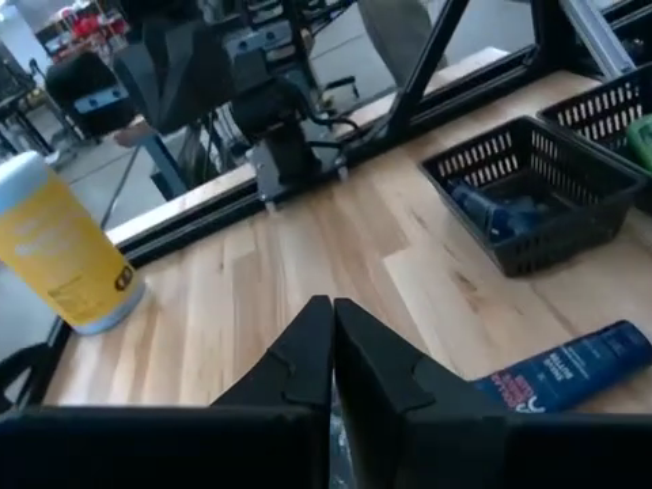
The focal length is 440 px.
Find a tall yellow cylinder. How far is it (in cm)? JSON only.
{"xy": [57, 246], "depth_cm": 49.6}
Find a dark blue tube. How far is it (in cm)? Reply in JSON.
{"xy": [572, 367], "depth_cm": 25.6}
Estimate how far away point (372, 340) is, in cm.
8.0
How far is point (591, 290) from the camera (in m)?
0.314
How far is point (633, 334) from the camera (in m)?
0.249
